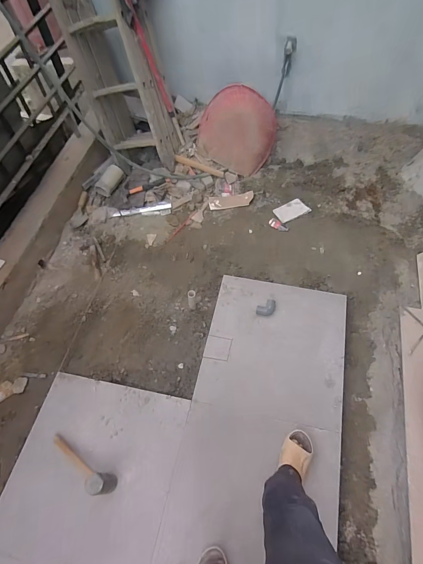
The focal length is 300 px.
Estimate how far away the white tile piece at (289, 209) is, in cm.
172.2
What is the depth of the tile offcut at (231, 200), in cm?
175.3
